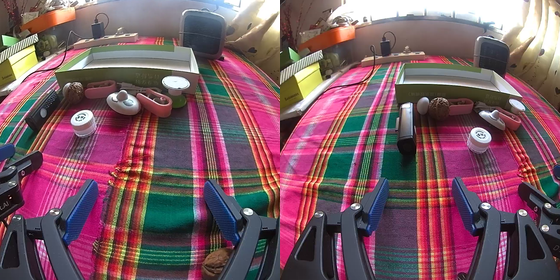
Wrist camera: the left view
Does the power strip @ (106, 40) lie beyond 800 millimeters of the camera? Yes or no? No.
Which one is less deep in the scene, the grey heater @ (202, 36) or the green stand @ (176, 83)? The green stand.
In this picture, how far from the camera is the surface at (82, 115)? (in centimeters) 15.5 centimeters.
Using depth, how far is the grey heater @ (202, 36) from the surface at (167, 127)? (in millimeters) 289 millimeters.
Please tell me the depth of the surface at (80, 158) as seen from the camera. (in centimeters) 14.0 centimeters.
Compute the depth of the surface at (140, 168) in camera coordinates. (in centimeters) 13.0 centimeters.
